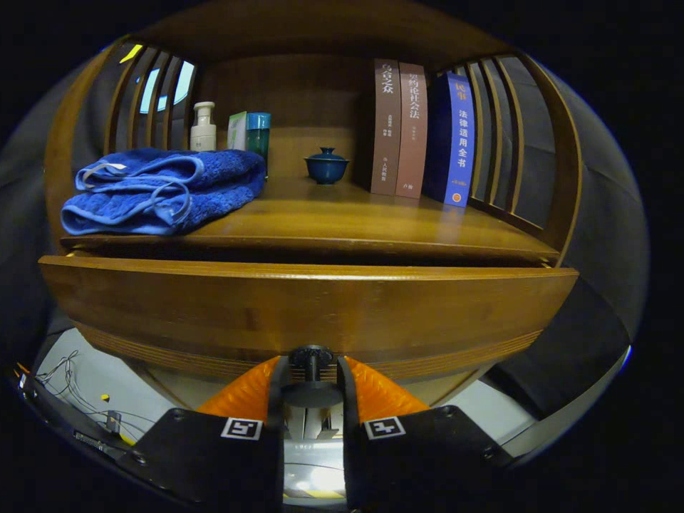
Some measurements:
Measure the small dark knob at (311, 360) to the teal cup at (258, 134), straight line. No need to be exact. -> 35 cm
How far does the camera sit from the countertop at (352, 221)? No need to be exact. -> 18 cm
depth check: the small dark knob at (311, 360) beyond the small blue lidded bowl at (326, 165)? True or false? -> false
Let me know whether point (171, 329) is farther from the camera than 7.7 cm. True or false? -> true
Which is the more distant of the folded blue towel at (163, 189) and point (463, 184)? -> point (463, 184)
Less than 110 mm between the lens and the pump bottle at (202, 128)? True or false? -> false
